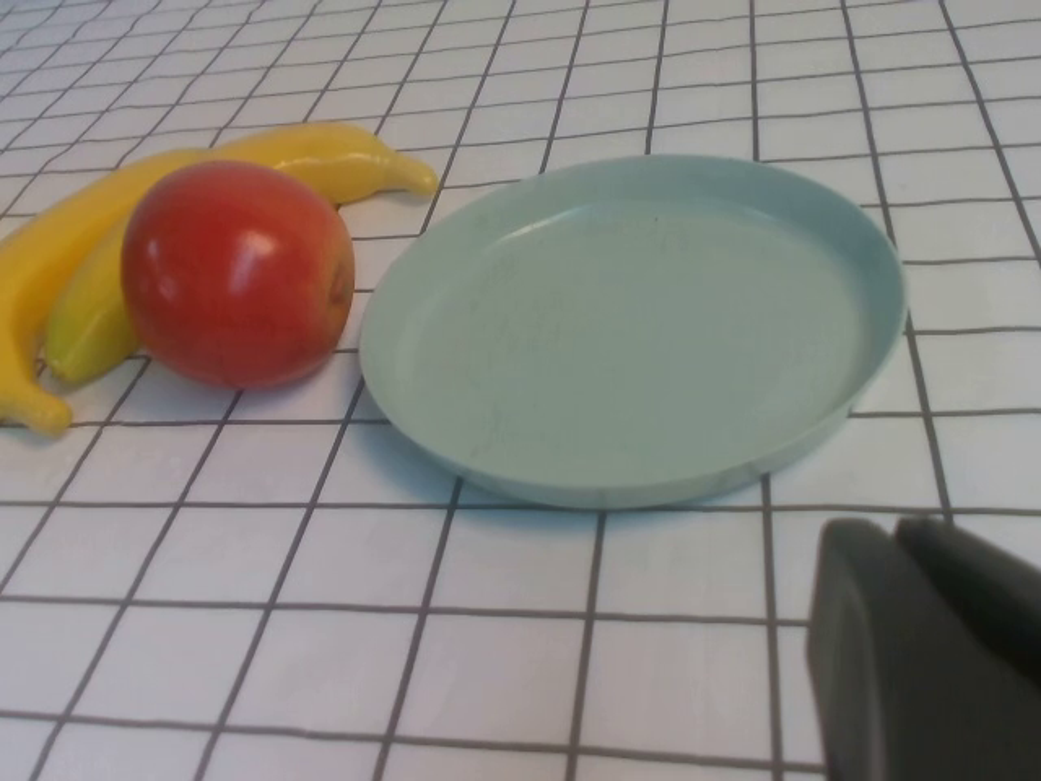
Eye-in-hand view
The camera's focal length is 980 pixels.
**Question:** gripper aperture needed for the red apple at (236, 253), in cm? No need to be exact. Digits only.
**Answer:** 8

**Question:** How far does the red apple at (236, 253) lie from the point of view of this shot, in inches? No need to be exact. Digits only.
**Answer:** 13

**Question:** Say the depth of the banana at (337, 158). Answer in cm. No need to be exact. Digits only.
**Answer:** 45

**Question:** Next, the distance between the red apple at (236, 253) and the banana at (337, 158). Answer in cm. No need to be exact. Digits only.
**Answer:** 14

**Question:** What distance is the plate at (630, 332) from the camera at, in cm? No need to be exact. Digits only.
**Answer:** 36

